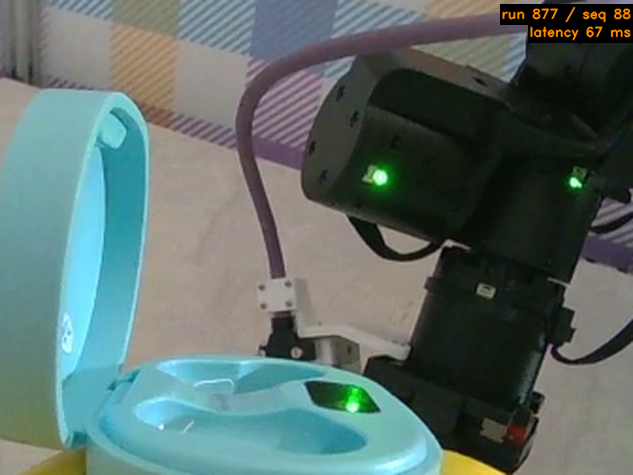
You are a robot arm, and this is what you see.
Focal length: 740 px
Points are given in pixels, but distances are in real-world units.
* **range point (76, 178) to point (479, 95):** 24.2 cm
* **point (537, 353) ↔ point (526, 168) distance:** 7.8 cm
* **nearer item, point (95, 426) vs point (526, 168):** Point (95, 426)
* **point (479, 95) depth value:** 28.8 cm
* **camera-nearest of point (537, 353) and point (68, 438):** Point (68, 438)
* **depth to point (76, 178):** 6.6 cm
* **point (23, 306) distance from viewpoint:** 6.6 cm
